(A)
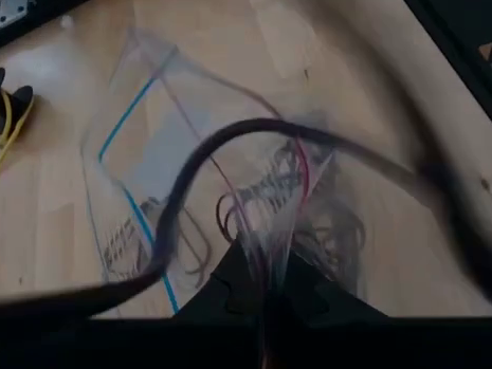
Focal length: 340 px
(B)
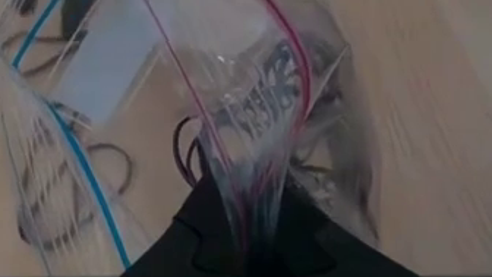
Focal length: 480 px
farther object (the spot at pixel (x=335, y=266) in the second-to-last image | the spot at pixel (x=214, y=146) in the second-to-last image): The spot at pixel (x=214, y=146) in the second-to-last image
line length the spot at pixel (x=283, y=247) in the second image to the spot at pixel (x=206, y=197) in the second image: 0.019 m
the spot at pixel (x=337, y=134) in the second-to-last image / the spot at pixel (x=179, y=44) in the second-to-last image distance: 0.198 m
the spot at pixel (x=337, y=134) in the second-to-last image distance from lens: 0.259 m
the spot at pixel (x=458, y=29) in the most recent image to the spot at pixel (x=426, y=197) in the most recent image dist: 0.094 m
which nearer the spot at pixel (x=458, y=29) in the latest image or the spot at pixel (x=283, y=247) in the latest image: The spot at pixel (x=283, y=247) in the latest image
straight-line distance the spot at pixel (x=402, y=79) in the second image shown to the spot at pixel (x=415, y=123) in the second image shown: 0.025 m
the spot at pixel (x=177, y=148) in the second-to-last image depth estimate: 0.294 m
